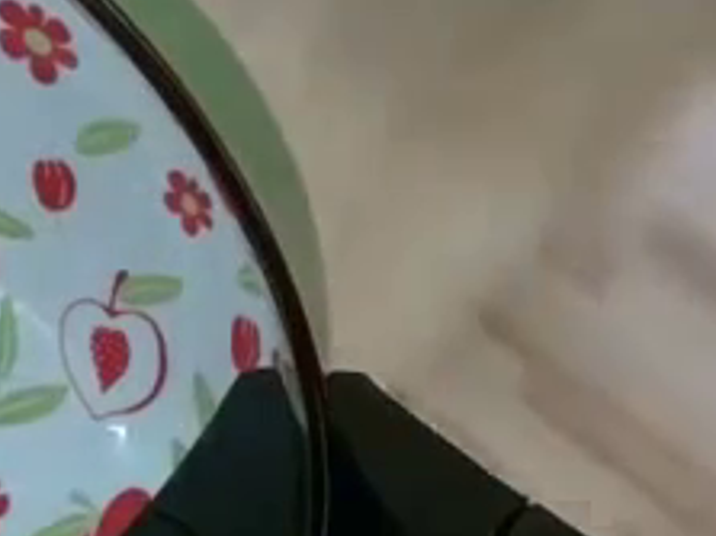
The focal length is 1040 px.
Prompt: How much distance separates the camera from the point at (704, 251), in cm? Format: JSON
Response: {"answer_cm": 39}

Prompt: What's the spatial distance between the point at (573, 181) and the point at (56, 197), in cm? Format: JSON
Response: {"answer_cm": 15}

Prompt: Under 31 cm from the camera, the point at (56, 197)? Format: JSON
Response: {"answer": true}

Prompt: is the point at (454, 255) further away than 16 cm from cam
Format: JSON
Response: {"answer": true}

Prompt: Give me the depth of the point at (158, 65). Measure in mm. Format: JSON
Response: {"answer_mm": 90}

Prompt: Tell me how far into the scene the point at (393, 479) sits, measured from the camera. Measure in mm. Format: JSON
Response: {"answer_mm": 85}

